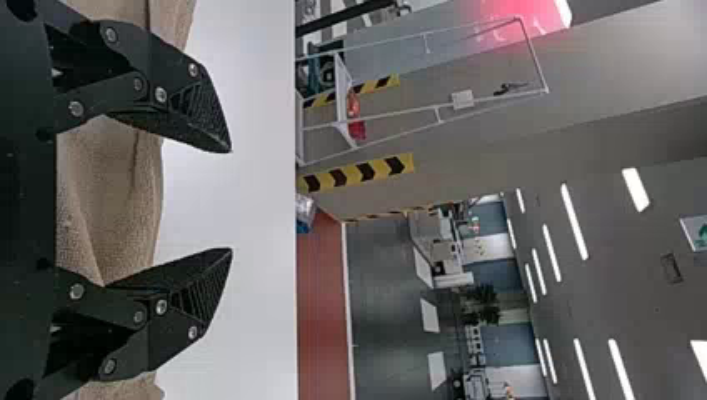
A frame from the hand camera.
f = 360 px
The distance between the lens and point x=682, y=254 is 3.00m.
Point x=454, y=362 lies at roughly 9.19m from the camera.
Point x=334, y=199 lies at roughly 2.62m from the camera.
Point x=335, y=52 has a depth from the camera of 2.23m.
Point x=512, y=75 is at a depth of 2.18m.
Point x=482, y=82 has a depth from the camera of 2.24m.
